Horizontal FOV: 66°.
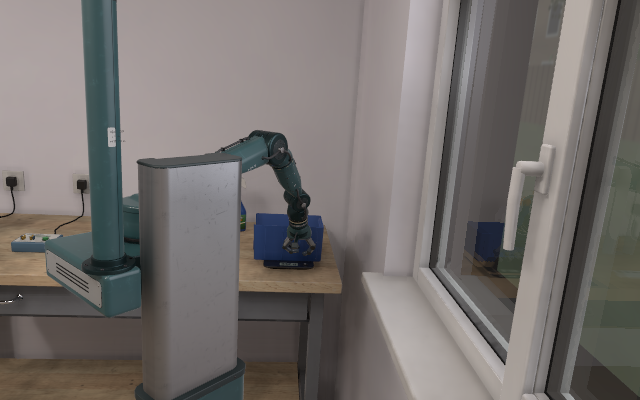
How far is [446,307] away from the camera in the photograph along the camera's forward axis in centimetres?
115.4

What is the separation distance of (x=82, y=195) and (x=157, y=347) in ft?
4.483

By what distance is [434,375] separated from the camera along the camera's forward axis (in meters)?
0.960

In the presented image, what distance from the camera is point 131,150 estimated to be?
2.069 meters

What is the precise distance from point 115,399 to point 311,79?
150.8cm

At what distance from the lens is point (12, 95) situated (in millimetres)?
1983

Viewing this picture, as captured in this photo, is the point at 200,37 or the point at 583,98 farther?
the point at 200,37

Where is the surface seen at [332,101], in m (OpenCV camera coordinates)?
(0.053, -0.414, 2.083)

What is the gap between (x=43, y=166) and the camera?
2058 millimetres

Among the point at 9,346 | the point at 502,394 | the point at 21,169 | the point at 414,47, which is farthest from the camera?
the point at 9,346

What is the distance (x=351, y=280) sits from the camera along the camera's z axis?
2033mm

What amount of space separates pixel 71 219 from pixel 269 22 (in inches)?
45.19

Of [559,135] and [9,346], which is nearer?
[559,135]

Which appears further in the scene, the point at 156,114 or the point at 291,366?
the point at 291,366

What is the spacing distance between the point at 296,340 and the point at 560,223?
1815 mm

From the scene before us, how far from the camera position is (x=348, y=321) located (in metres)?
2.068

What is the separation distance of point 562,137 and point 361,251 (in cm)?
120.1

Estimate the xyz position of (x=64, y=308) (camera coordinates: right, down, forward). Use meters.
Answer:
(-0.818, 0.347, 1.586)

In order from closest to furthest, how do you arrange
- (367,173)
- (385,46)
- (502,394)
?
1. (502,394)
2. (385,46)
3. (367,173)

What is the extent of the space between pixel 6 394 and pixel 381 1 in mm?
2049

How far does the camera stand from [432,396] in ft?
2.934

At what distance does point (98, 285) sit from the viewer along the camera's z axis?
2.812 feet

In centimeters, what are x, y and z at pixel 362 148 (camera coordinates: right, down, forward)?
(16.3, -19.7, 189.9)
